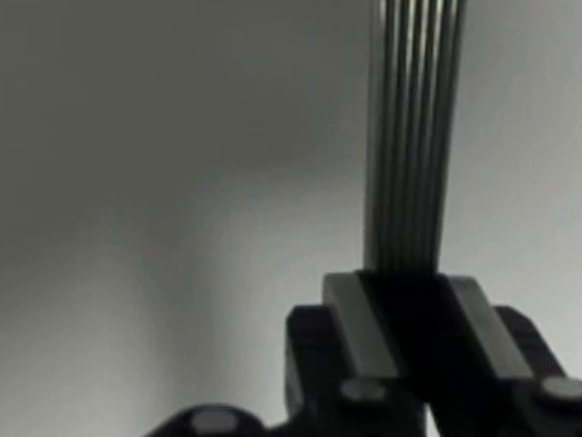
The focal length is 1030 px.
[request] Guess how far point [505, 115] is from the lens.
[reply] About 27.5 centimetres
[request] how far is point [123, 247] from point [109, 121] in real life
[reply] About 3.9 centimetres
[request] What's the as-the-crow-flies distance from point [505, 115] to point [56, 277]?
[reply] About 14.1 centimetres
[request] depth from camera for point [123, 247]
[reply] About 30.6 centimetres
